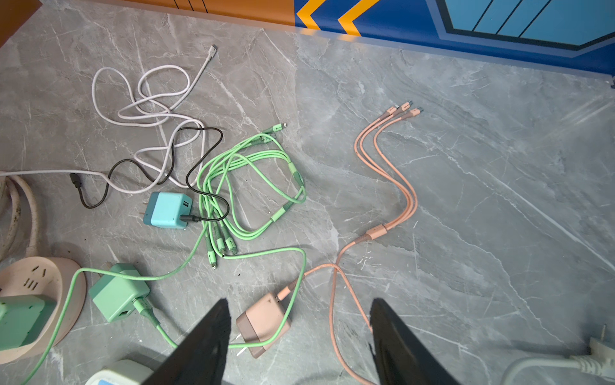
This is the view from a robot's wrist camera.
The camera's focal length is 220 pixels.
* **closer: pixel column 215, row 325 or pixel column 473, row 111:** pixel column 215, row 325
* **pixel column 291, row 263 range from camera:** 26.9 cm
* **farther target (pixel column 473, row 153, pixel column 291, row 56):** pixel column 291, row 56
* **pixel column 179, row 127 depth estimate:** 33.4 cm
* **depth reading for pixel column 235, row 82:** 37.5 cm
